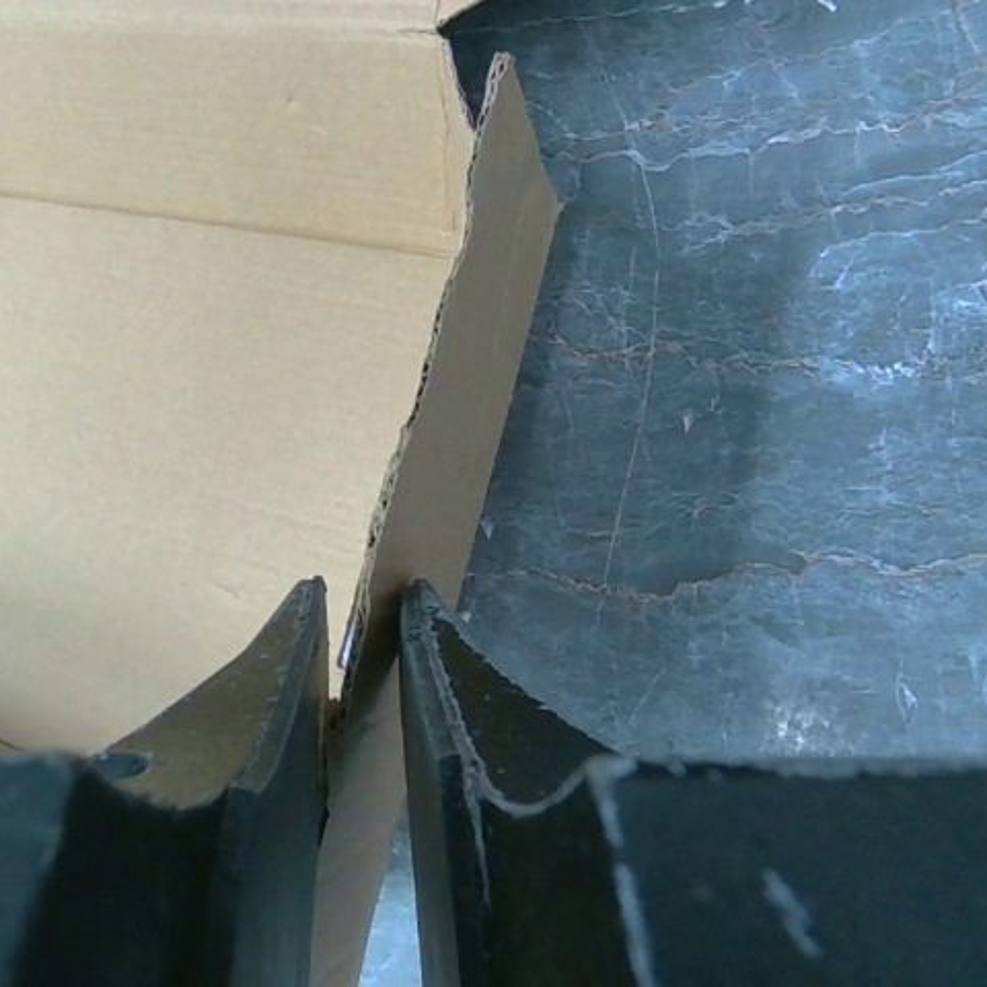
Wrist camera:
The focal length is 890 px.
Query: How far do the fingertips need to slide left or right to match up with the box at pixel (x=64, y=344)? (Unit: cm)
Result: left: 10
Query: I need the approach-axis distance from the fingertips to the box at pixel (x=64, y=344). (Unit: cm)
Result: 15
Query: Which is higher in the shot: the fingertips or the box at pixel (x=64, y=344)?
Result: the box at pixel (x=64, y=344)
